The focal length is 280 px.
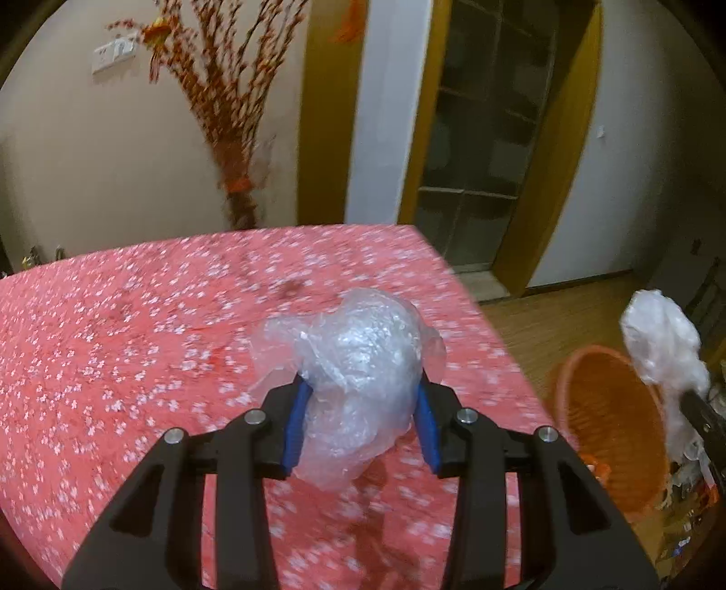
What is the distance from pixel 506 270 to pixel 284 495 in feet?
6.048

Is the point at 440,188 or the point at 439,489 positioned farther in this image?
the point at 440,188

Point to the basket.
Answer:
[608,418]

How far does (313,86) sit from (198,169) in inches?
16.29

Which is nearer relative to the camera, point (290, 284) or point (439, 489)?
point (439, 489)

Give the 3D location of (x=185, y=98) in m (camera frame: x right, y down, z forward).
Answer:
(-0.493, -0.556, 0.515)

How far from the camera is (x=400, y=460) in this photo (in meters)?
0.184

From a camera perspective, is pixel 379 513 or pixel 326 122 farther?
pixel 326 122

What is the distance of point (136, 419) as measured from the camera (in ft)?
0.541

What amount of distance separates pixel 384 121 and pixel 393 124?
0.103 ft

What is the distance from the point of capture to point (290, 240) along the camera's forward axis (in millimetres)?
402

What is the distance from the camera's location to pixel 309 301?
30.7 centimetres

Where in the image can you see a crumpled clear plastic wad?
[359, 359]

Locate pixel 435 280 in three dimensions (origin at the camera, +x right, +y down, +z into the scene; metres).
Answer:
(0.100, -0.021, 0.364)

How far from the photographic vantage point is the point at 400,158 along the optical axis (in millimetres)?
840

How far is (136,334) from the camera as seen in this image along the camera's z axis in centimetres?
23.1

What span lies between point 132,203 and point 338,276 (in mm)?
821

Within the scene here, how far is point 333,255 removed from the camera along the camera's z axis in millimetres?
382

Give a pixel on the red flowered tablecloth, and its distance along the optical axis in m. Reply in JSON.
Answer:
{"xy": [136, 341], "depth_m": 0.225}

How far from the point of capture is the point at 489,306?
5.092 feet
